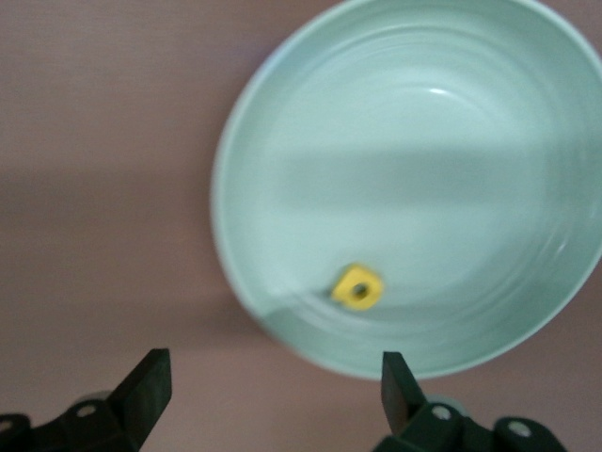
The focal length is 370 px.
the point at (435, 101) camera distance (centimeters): 17.8
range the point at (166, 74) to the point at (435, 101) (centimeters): 13.3
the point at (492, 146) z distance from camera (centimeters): 18.5
